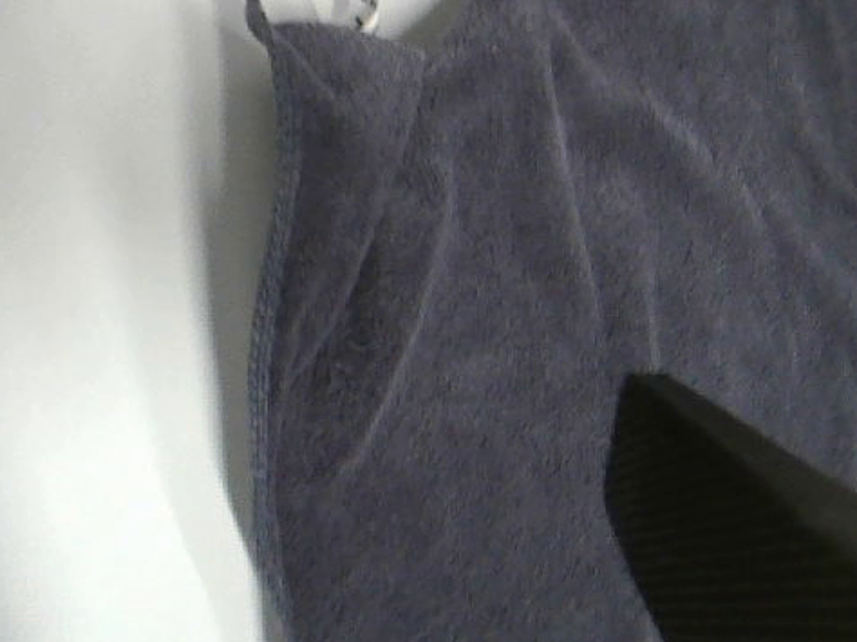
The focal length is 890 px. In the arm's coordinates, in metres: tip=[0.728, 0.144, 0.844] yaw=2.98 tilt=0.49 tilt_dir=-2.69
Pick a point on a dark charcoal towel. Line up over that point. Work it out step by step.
Dark charcoal towel: pixel (621, 181)
Going straight down, the gripper lands at: (106, 293)
Offset right in the picture ≈ 0.168 m
Offset up in the picture ≈ 0.027 m
Picture right, in the arm's axes = (cos(yaw), sin(yaw)) = (cos(2.98), sin(2.98)) = (-0.987, 0.161)
Picture up, in the arm's axes = (-sin(yaw), cos(yaw)) = (-0.161, -0.987)
Move = offset right × picture right + offset up × picture up = 0.168 × (-0.987, 0.161) + 0.027 × (-0.161, -0.987) = (-0.170, 0.000) m
Target = tip + move = (0.728, 0.144) + (-0.170, 0.000) = (0.558, 0.144) m
Length of the move = √((-0.170)² + 0.000²) = 0.170 m
Lined up before the move (within 0.02 m)? 0.170 ≥ 0.02, so no
